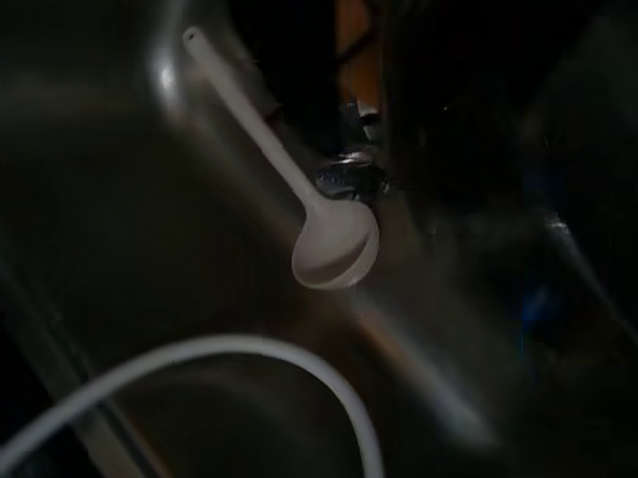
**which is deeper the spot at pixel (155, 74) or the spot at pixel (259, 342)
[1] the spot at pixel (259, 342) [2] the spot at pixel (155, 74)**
2

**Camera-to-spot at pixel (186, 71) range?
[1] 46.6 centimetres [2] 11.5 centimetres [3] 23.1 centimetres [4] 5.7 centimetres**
1

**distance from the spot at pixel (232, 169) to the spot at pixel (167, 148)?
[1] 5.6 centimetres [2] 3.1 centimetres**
1

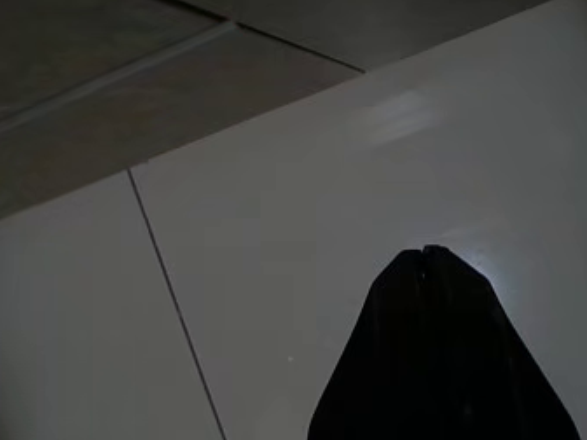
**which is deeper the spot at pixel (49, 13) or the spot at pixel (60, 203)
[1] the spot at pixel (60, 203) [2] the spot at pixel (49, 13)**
1

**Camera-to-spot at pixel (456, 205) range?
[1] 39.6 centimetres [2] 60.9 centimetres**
2

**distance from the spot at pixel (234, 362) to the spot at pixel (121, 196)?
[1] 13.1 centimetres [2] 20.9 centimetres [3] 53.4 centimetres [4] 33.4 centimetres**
2

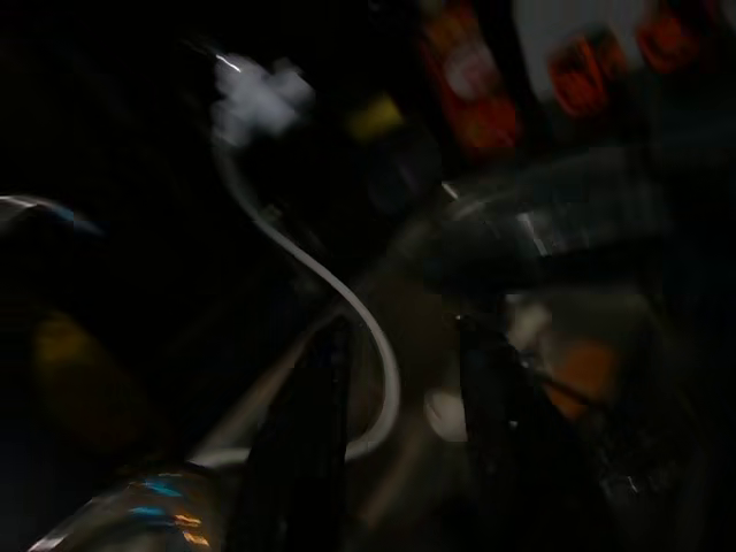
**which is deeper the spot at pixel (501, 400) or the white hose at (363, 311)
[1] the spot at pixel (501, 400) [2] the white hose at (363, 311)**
2

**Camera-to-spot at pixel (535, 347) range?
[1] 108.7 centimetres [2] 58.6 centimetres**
2

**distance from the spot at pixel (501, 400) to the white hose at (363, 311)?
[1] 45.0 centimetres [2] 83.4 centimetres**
1

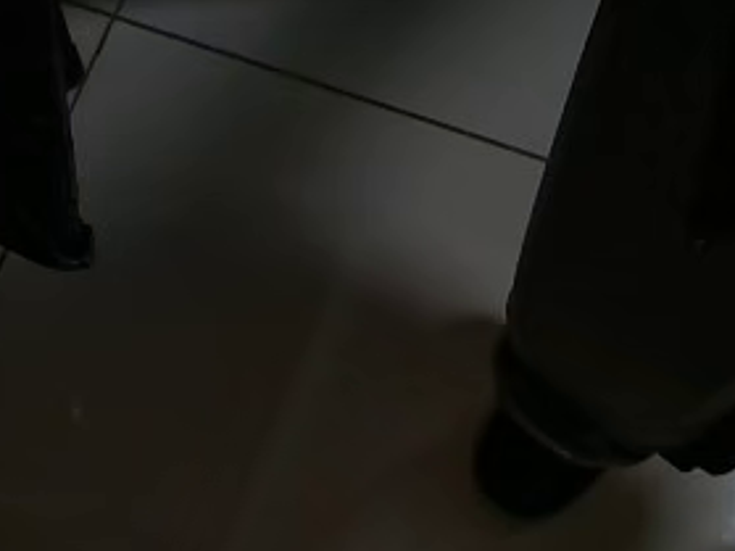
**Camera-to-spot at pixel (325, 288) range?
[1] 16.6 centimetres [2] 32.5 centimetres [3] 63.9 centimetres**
3

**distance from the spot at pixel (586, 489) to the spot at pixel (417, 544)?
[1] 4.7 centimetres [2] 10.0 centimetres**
2

